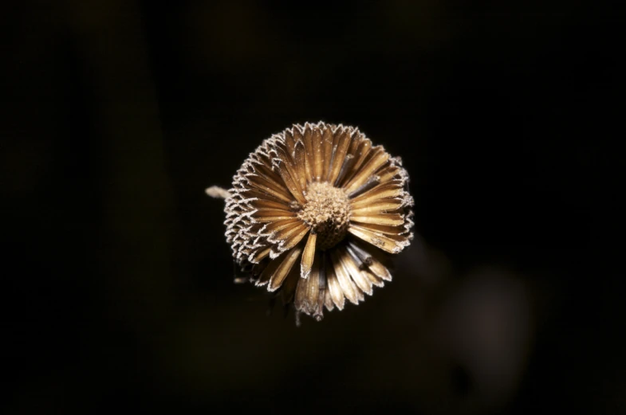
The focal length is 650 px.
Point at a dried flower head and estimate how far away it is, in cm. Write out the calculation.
Location: (318, 216)
Edges: (250, 278), (387, 154)
Span in pixels = sqrt((387 - 250)^2 + (278 - 154)^2) = 185 px
True span ≈ 1.4 cm
Depth = focal length * true span / span in pixels = 650 * 1.4 / 185 = 4.9 cm
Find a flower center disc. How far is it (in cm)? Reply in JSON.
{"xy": [326, 213], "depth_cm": 4.8}
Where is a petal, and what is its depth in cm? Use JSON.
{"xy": [308, 256], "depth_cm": 4.7}
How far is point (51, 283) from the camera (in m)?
0.064
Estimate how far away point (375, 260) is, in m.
0.050
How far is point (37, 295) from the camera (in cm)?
6.3
